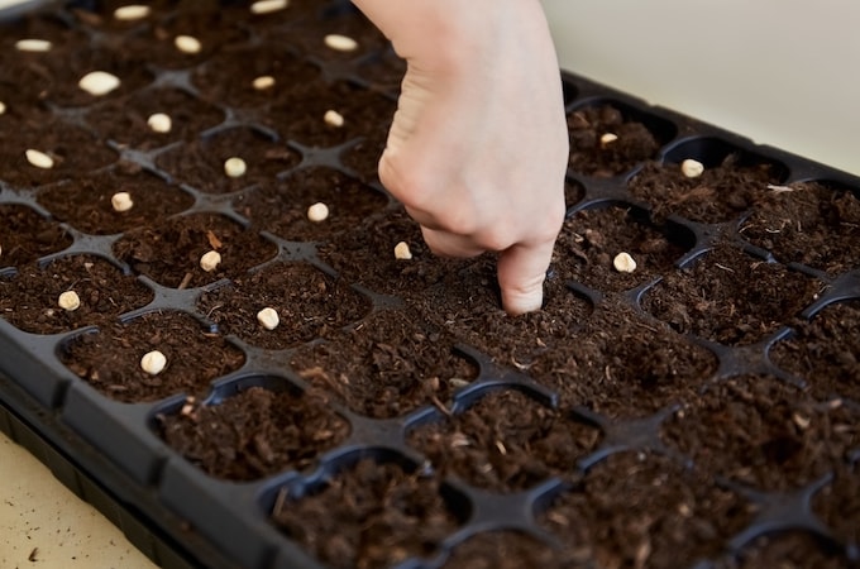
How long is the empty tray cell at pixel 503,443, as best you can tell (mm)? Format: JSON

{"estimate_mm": 48}

